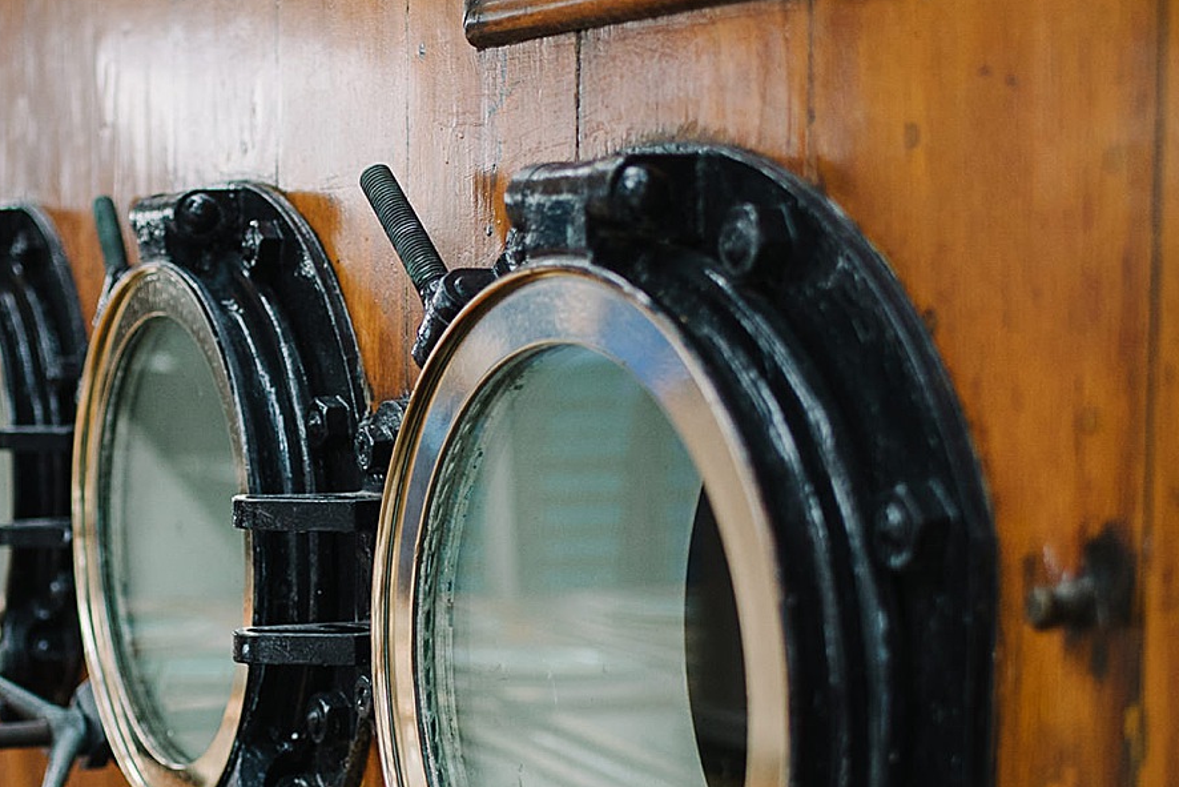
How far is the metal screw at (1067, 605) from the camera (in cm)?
96.5
